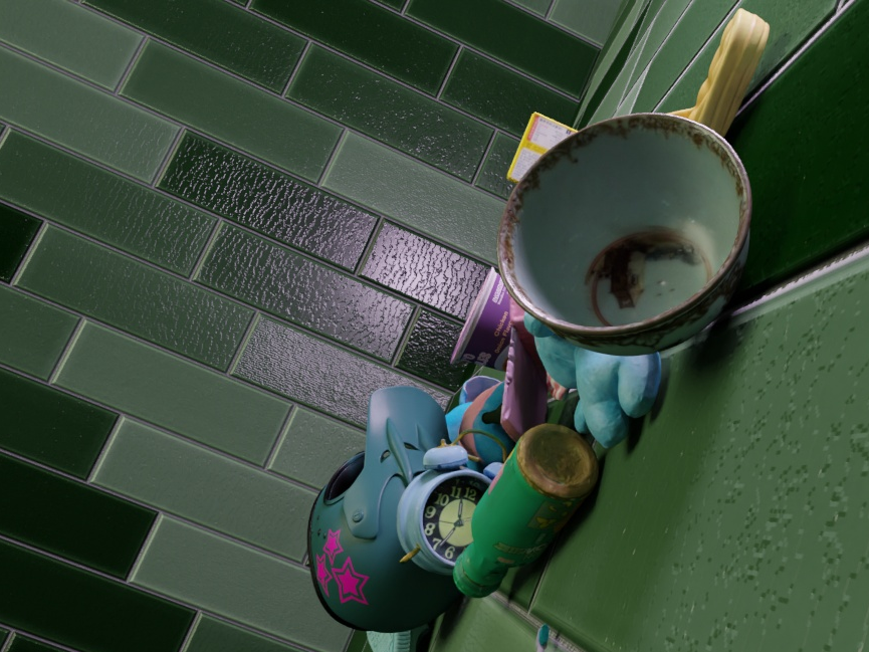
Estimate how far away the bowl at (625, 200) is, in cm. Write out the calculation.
Edge pixels: (497, 235), (749, 235)
Physical size: about 16.0 cm
Size in the image = 749 - 497 = 252 px
Focal length: about 920 px
Depth = focal length * physical size / size in the image = 920 * 16.0 / 252 = 58.4 cm
